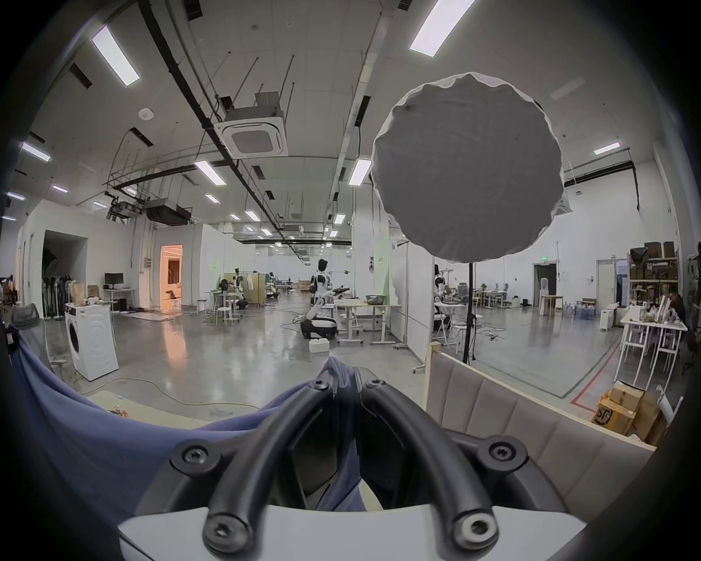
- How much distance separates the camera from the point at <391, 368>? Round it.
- Around 255 cm.
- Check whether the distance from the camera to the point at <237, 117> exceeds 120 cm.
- Yes.
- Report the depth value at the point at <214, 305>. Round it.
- Around 557 cm.
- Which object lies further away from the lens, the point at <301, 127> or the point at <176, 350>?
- The point at <301, 127>.
